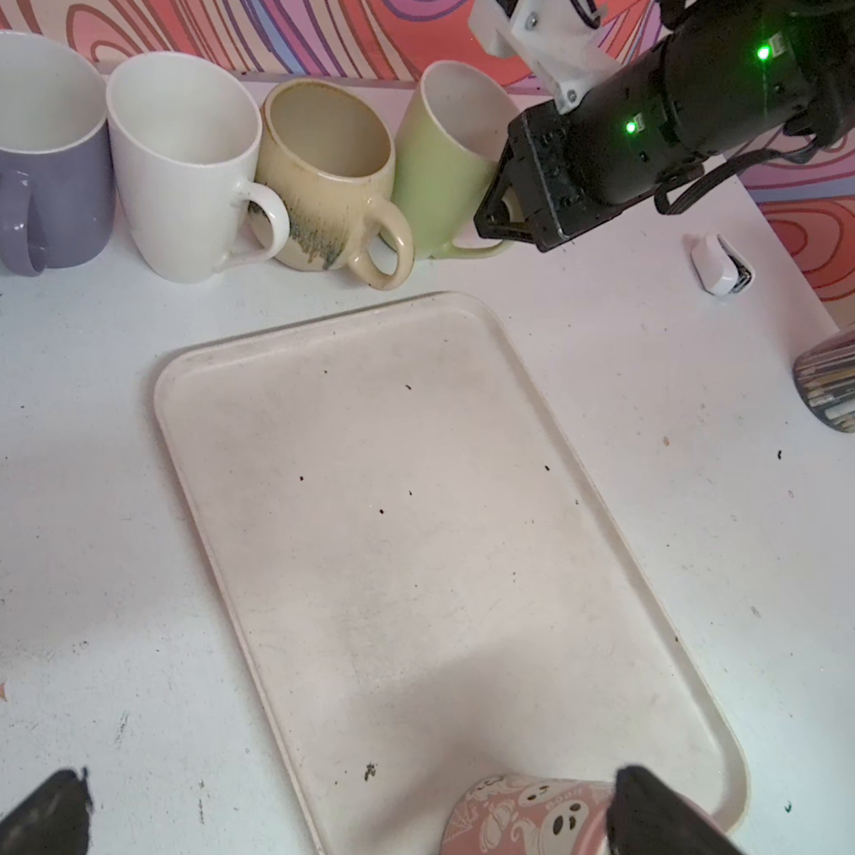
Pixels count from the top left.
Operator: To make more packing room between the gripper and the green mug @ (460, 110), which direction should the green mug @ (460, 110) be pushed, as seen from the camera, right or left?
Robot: right
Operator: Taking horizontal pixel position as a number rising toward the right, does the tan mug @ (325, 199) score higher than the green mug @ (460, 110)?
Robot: no
